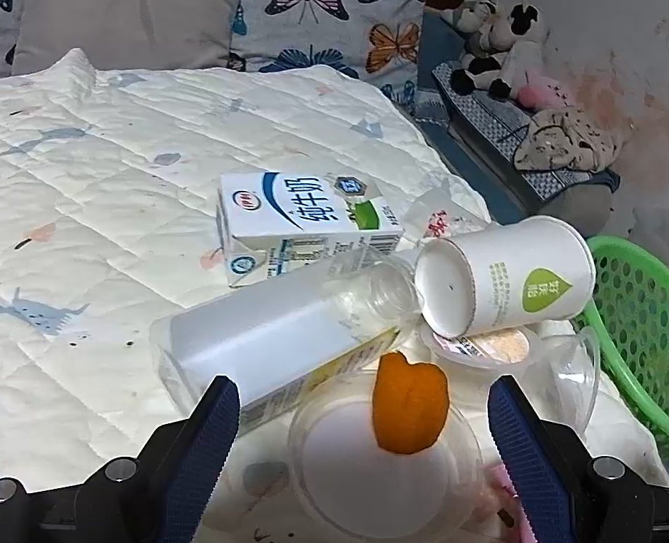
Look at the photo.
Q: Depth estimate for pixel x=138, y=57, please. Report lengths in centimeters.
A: 88.5 centimetres.
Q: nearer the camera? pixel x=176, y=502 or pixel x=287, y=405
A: Pixel x=176, y=502.
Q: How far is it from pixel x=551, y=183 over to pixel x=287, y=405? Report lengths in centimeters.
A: 98.7 centimetres.
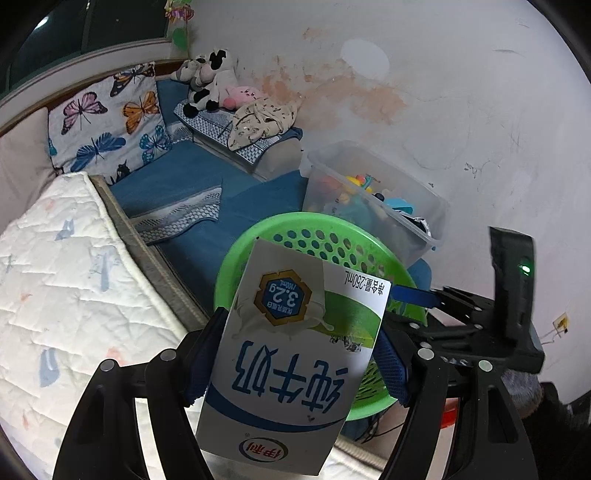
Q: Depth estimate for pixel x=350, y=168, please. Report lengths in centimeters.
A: 82.9 centimetres.
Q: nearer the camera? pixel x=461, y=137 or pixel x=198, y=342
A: Pixel x=198, y=342.
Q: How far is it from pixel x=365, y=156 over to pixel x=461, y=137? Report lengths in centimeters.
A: 37.6 centimetres.
